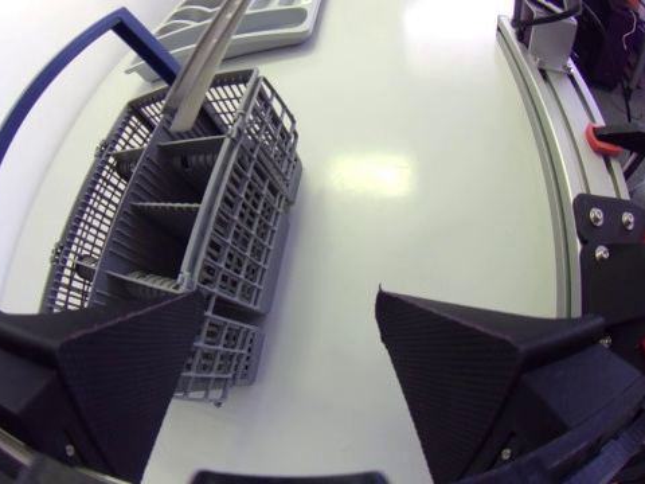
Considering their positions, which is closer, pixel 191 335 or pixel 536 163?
pixel 191 335

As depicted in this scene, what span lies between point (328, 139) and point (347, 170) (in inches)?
1.77

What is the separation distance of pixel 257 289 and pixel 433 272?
0.135 meters

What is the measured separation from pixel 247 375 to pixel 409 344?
168 mm

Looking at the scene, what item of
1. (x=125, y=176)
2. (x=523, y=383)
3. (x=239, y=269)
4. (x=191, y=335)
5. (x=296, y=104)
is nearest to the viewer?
(x=523, y=383)

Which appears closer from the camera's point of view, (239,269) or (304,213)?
(239,269)

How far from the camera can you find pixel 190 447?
0.211 m

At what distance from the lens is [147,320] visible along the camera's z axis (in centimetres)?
6.3

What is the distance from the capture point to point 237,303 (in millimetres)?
196

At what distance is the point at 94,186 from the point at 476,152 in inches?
13.67

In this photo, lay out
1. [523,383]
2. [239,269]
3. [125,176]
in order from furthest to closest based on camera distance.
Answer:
[125,176], [239,269], [523,383]

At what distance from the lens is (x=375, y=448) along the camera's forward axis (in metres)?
0.186

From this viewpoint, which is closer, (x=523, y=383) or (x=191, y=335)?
(x=523, y=383)

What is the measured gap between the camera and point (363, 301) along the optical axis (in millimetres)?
231

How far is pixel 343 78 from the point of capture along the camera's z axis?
0.326 meters

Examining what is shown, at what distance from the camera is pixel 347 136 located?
0.292m

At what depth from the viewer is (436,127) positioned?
0.272m

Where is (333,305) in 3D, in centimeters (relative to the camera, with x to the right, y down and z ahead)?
(0.9, 5.0, 23.5)

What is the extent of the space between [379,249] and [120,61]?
895 millimetres

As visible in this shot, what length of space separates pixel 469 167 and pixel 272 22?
382 mm

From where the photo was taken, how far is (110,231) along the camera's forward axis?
0.540 feet

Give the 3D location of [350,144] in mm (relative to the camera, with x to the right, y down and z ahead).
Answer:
(28, -95, 287)

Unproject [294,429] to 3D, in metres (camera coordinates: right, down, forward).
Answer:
(-0.017, 0.146, 0.204)
